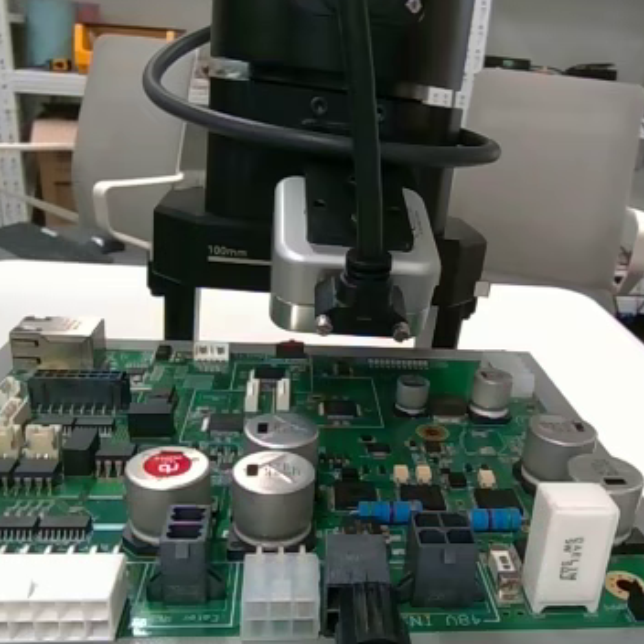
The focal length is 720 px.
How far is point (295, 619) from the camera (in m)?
0.13
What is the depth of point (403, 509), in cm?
16.9
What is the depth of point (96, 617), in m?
0.13
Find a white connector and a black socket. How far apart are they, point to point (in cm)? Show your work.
White connector: at (44, 599), depth ≈ 12.6 cm
Black socket: at (354, 564), depth ≈ 14.0 cm
Gap across the image ≈ 5.4 cm
Depth gap = 14.0 − 12.6 = 1.4 cm
Total distance = √(gap across the image² + depth gap²) = √(5.4² + 1.4²) = 5.6 cm
